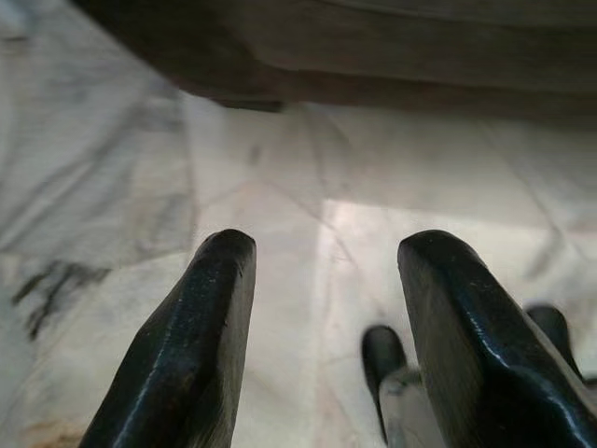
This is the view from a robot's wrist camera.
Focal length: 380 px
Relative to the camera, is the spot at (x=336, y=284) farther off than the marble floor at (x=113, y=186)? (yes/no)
no
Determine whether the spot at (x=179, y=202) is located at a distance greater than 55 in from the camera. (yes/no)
no
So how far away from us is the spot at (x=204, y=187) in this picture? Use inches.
Estimated at 30.0 in.
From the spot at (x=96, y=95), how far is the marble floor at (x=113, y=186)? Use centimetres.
Somewhere around 22.2 cm.
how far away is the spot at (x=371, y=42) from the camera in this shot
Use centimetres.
37.2 cm or so.
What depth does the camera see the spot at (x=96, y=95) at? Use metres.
Approximately 0.852 m.
